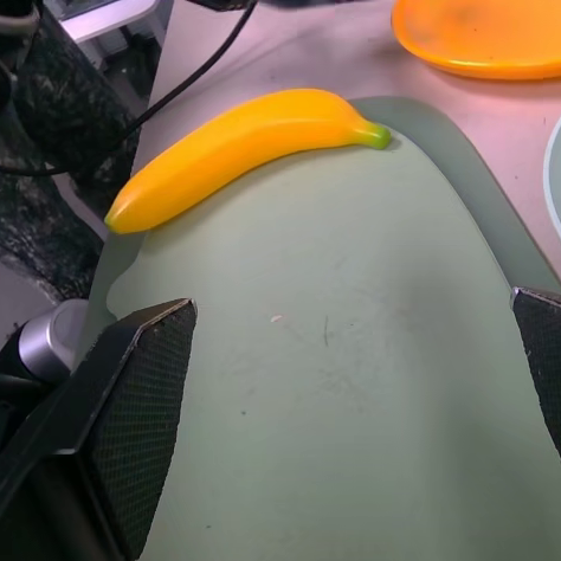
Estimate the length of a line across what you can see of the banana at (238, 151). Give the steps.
Real size ≈ 13.5 cm
Endpoints: (120, 192), (355, 111)
Apparent size = √((355 - 120)² + (192 - 111)²) = 249 px
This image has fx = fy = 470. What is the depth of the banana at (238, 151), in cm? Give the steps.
Distance = focal length × real size / apparent size = 470 × 13.5 / 249 = 25.5 cm
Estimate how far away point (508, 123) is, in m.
0.236
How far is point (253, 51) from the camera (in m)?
0.394
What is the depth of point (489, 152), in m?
0.229
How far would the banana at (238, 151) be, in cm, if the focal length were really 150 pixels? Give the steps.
Distance = focal length × real size / apparent size = 150 × 13.5 / 249 = 8.1 cm
